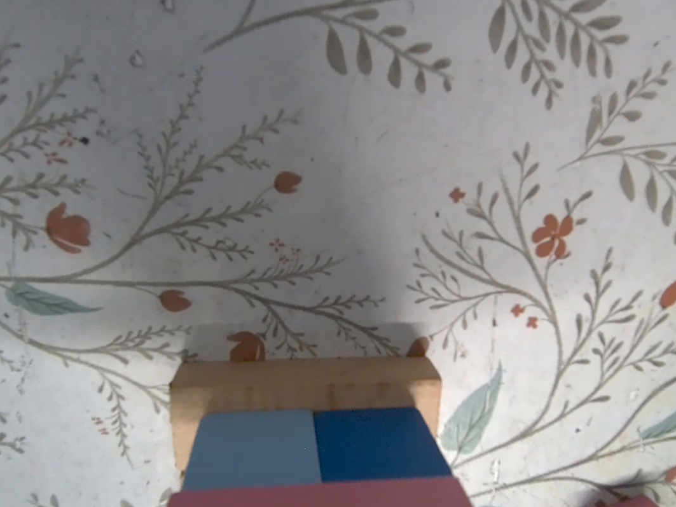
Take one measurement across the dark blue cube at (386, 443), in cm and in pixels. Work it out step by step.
Actual span ≈ 3.0 cm
Endpoints: (317, 448), (435, 441)
Apparent span = √((435 − 317)² + (448 − 441)²) = 118 px
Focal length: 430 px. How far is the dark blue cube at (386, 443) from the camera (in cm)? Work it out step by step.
Depth = focal length × actual span / apparent span = 430 × 3.0 / 118 = 10.9 cm
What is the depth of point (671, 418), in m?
0.15
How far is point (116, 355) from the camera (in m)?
0.12
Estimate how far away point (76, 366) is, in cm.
12.3
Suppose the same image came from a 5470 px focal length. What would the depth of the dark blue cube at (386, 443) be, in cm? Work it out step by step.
Depth = focal length × actual span / apparent span = 5470 × 3.0 / 118 = 139.1 cm
